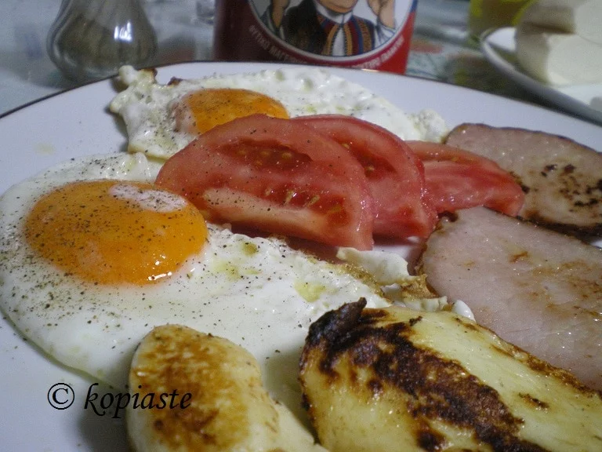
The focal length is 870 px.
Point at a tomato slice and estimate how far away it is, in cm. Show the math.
Location: (275, 180)
Edges: (173, 155), (372, 207)
Size in the image = √((372 − 173)² + (207 − 155)²) = 206 px
Physical size ≈ 5.6 cm
Distance = focal length × physical size ÷ size in the image = 870 × 5.6 ÷ 206 = 23.7 cm
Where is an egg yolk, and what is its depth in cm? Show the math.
Location: (116, 231)
Edges: (25, 226), (205, 235)
Size in the image = √((205 − 25)² + (235 − 226)²) = 180 px
Physical size ≈ 4.4 cm
Distance = focal length × physical size ÷ size in the image = 870 × 4.4 ÷ 180 = 21.3 cm
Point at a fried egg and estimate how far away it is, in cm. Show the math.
Location: (248, 96)
Edges: (110, 106), (436, 113)
Size in the image = √((436 − 110)² + (113 − 106)²) = 326 px
Physical size ≈ 10.4 cm
Distance = focal length × physical size ÷ size in the image = 870 × 10.4 ÷ 326 = 27.8 cm
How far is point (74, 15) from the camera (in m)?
0.326
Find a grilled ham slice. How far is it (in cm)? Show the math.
Location: (524, 286)
Edges: (439, 226), (600, 340)
Size in the image = √((600 − 439)² + (340 − 226)²) = 197 px
Physical size ≈ 5.3 cm
Distance = focal length × physical size ÷ size in the image = 870 × 5.3 ÷ 197 = 23.4 cm
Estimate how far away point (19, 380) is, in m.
0.190
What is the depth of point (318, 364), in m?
0.186
